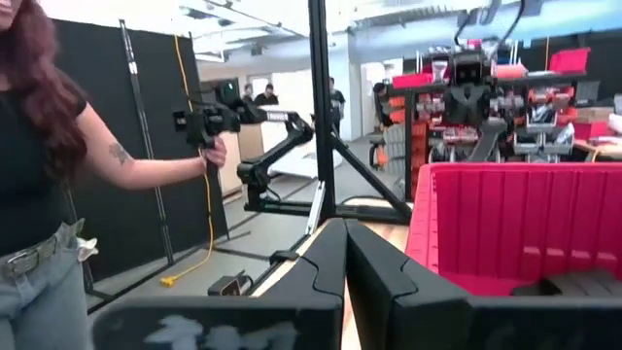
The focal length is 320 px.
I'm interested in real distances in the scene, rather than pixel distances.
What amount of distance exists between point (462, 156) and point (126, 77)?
2.347m

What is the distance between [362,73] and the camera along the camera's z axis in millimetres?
4840

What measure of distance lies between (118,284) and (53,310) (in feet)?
5.225

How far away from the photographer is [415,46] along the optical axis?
4.556 metres

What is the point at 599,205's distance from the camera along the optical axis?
0.458 meters

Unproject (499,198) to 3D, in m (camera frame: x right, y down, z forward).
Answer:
(0.301, 0.035, 0.503)

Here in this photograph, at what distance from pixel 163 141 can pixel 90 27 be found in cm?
80.1

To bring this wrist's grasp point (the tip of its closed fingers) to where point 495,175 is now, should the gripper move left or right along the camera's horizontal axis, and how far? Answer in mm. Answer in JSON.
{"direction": "right", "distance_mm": 281}

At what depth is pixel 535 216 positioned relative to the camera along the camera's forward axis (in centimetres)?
49.0

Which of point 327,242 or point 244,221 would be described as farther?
point 244,221

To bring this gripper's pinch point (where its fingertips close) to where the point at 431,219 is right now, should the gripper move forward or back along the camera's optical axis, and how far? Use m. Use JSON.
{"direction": "forward", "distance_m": 0.214}

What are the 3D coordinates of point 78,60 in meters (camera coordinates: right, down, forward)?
(-1.402, -0.696, 1.863)

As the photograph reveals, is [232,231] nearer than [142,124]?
No

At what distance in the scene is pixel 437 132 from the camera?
234.8cm

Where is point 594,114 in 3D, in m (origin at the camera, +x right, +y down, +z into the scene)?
(1.908, -0.425, 2.106)

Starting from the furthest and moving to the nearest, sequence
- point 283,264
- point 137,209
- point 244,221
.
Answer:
point 244,221
point 137,209
point 283,264

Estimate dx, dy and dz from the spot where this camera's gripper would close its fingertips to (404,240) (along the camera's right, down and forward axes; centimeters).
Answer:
(19.8, 12.5, 59.8)

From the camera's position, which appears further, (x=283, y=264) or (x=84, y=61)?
(x=84, y=61)

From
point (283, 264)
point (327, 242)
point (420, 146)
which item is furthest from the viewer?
point (420, 146)

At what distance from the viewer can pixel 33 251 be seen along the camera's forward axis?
0.617m

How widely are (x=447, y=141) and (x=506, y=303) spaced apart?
2380mm

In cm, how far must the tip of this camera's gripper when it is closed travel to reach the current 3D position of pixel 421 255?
15.5

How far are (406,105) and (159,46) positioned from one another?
1901 mm

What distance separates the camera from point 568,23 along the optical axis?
3437mm

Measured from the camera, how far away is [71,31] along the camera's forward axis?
1.837 m

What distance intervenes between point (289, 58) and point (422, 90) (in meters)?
2.935

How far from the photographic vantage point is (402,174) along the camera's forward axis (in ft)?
9.556
